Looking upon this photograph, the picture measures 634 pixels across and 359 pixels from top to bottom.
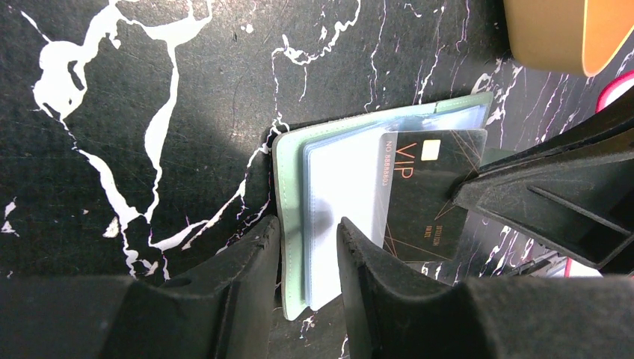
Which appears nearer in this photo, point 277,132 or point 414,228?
point 277,132

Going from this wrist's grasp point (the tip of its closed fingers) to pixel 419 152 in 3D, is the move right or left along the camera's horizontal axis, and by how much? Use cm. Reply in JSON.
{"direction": "right", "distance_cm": 5.8}

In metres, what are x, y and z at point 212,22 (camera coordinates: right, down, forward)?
(-0.032, -0.052, 0.103)

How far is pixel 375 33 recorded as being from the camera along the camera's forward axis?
5.60 inches

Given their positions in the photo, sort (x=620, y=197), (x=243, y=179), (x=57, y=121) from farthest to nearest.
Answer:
(x=620, y=197), (x=243, y=179), (x=57, y=121)

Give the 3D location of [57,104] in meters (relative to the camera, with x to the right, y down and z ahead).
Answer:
(-0.070, -0.022, 0.089)

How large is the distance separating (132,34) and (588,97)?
0.420 metres

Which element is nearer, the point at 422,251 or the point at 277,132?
the point at 277,132

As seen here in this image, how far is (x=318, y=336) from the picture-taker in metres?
0.212

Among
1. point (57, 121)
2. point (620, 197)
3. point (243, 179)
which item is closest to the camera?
point (57, 121)

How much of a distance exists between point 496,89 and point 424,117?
0.085 metres

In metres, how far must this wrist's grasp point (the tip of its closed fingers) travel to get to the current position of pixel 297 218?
0.004

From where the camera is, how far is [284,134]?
0.437 ft

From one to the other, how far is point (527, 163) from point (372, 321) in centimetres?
14.2

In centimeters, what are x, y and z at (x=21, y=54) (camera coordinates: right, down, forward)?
(-7.3, -3.2, 8.1)

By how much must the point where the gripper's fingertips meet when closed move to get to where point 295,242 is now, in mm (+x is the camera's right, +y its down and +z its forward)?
(-5, 11, 5)

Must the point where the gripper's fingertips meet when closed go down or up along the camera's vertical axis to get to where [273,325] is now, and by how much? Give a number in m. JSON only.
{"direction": "down", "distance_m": 0.062}

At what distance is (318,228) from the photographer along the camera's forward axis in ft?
0.506

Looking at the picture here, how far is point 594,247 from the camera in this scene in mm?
164

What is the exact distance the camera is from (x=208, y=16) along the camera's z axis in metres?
0.102

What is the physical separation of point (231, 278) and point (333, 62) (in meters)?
0.098

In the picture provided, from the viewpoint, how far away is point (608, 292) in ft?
0.107

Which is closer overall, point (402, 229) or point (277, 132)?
point (277, 132)

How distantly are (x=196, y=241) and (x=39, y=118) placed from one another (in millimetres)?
66

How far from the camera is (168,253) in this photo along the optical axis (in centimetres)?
12.6

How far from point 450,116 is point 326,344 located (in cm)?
16.9

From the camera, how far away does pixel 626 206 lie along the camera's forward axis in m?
0.155
